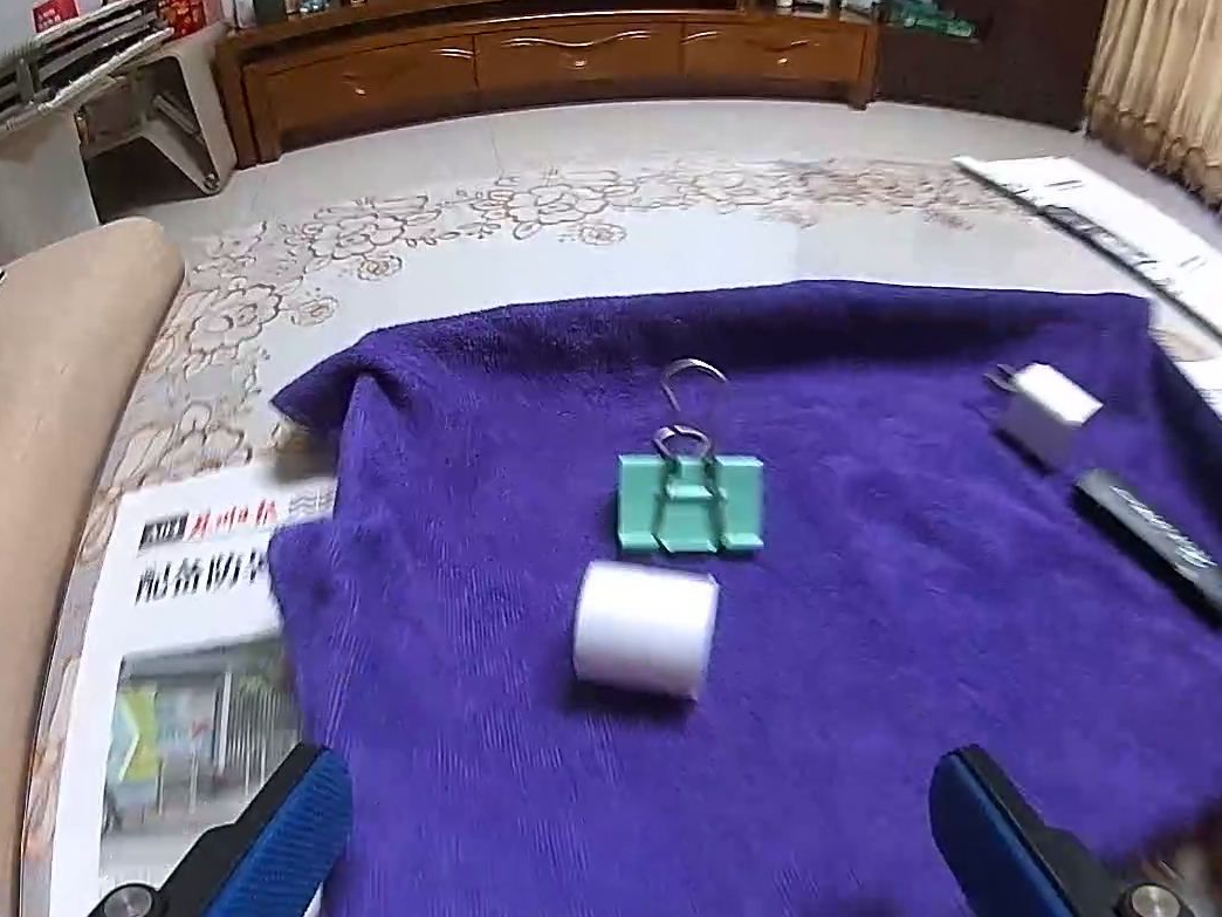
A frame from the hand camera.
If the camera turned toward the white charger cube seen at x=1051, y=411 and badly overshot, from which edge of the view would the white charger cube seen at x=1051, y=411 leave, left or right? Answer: left
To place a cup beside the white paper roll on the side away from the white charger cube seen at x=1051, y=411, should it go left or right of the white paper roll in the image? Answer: left
